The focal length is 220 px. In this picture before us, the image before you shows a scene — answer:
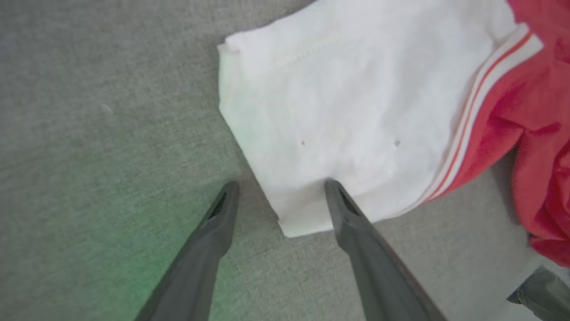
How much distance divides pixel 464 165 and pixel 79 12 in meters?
0.21

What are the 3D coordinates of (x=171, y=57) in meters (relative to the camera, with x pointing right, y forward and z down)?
(-0.052, 0.098, -0.045)

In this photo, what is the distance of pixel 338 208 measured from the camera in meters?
0.08

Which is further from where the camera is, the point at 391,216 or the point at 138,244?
the point at 391,216

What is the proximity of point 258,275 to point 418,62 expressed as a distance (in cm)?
14.4

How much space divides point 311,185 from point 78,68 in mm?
118

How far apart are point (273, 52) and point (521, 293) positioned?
0.29m

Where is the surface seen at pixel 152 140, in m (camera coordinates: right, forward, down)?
(-0.060, 0.097, -0.007)

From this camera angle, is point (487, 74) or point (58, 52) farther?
point (487, 74)

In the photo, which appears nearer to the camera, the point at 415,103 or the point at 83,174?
the point at 83,174

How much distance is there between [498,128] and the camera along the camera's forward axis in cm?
13.9

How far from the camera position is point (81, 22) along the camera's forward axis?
0.295 feet

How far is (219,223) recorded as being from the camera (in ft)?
0.26

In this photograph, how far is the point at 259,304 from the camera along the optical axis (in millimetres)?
115

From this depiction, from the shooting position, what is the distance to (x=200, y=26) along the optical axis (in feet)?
0.33

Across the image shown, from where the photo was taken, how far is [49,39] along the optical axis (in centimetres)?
8.8

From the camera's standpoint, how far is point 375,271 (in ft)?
0.20

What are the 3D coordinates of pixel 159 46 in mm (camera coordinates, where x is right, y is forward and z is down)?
(-56, 97, -50)

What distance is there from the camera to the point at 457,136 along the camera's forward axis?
4.89 inches

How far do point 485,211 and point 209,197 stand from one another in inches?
7.36

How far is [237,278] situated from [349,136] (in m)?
0.09
